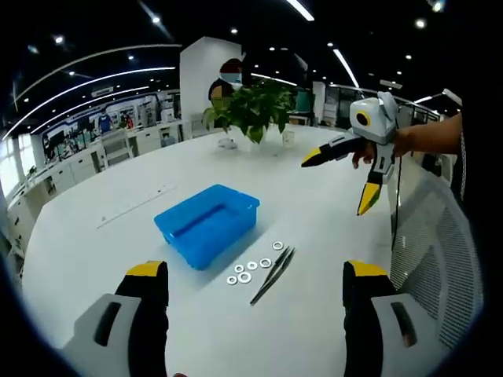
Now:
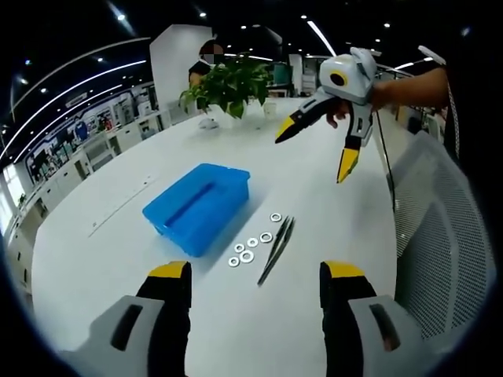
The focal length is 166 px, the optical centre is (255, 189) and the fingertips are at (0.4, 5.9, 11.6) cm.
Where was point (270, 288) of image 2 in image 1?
[264, 307]
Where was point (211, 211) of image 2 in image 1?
[218, 230]
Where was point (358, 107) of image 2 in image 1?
[381, 147]
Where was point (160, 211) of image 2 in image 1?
[171, 222]
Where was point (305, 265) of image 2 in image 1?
[301, 289]
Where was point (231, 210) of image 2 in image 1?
[237, 233]
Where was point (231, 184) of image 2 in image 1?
[240, 208]
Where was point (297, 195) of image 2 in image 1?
[302, 227]
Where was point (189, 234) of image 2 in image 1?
[195, 248]
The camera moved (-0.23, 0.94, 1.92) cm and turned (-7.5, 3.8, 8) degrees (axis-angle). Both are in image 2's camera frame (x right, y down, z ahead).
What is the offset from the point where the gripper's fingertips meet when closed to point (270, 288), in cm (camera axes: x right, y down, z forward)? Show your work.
Match in image 1: (264, 307)
Lens distortion: too large to triangulate
Depth by eye ≈ 17.5 cm
Right of the camera ≈ 1.9 cm
Down from the camera ≈ 12.0 cm
From the fingertips = (right, down, depth) - fingertips = (1.9, 12.0, 17.5) - (0.4, 5.9, 11.6) = (1.5, 6.1, 5.9) cm
If I closed now, would that point be between the fingertips? no
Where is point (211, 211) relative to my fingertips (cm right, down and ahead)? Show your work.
Match in image 1: (218, 230)
Lens distortion: small
With the camera's turn undone = (218, 230) rotated by (7.5, -3.8, -8) degrees = (212, 213)
Parallax in y = 213 - 211 = 2 px, too small to triangulate
Depth by eye ≈ 21.7 cm
Right of the camera ≈ -5.9 cm
Down from the camera ≈ 3.0 cm
From the fingertips = (right, down, depth) - fingertips = (-5.9, 3.0, 21.7) - (0.4, 5.9, 11.6) = (-6.3, -2.9, 10.1) cm
If I closed now, would that point be between the fingertips? no
